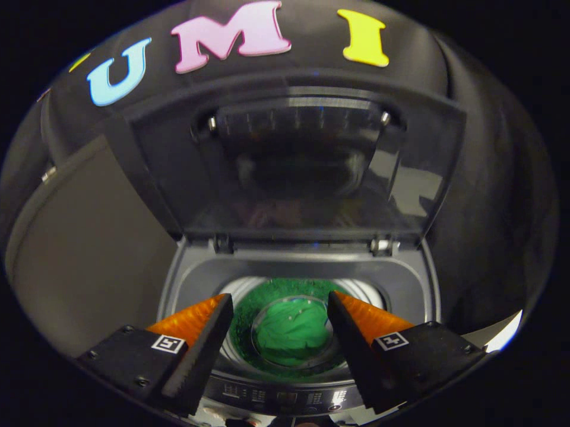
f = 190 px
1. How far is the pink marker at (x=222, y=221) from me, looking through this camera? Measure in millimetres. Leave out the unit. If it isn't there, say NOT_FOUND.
NOT_FOUND
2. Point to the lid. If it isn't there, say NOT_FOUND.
(x=300, y=172)
